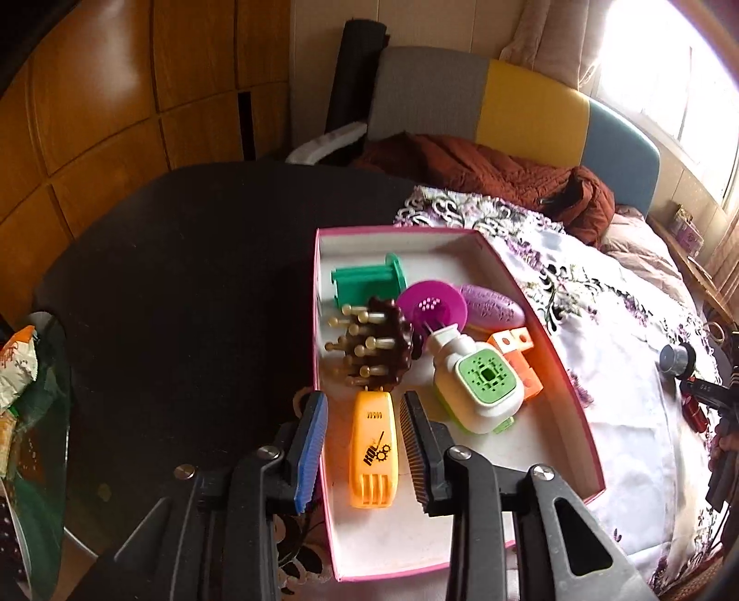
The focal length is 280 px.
<question>Checking: how far is the magenta disc located at (432, 305) from my camera right now? Tell me briefly.</question>
<answer>Roughly 212 millimetres.</answer>
<question>Guess how far the brown bristle brush located at (384, 342) is from the lens. Tell me briefly.</question>
<answer>Approximately 167 millimetres.</answer>
<question>the depth at the orange toy located at (373, 456)? Tell me briefly.</question>
<answer>Close to 142 millimetres.</answer>
<question>Find the distance between the green toy located at (367, 280) and the camera. Tell me briefly.</question>
<answer>Around 228 millimetres.</answer>
<question>How far is the dark round table located at (185, 278) from me, looking through this camera? Tell me briefly.</question>
<answer>Approximately 278 millimetres.</answer>
<question>Where along the depth axis is the pink-rimmed white box located at (397, 541), counting from the camera? Answer in a sentence.</question>
<answer>It's about 133 millimetres away.</answer>
